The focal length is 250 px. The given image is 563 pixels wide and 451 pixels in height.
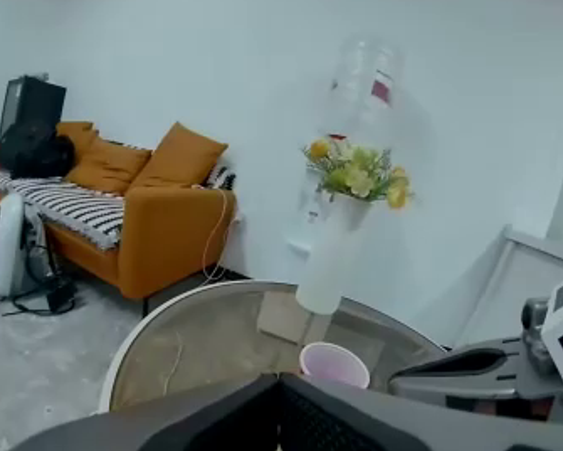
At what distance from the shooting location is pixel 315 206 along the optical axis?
95.7 centimetres

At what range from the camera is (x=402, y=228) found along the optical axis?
3.786 ft

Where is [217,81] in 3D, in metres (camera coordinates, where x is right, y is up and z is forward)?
(-0.345, 0.795, 1.288)

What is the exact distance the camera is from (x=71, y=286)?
855 mm

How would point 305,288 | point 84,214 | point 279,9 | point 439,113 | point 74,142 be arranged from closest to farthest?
1. point 305,288
2. point 84,214
3. point 439,113
4. point 279,9
5. point 74,142

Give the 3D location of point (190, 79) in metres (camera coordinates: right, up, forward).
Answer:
(-0.515, 0.847, 1.326)

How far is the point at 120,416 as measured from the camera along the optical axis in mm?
66

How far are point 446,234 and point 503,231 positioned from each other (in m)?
0.301

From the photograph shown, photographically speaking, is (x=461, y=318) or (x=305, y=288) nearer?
(x=305, y=288)

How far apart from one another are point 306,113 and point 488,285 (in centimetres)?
122.2

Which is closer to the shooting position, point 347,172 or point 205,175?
point 347,172

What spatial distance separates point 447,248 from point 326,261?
0.955 meters

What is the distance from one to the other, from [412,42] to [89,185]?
1.807 metres

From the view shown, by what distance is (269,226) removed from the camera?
1322 millimetres

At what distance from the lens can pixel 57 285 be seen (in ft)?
2.741

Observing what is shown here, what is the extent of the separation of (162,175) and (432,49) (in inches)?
57.37

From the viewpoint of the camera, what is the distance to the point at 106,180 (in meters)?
1.217

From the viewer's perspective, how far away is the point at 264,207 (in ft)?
4.315

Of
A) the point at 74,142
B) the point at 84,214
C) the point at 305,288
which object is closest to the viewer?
the point at 305,288

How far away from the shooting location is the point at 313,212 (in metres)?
0.969

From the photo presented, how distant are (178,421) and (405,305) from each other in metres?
1.353

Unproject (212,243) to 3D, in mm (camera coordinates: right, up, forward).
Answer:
(-340, -85, 1224)
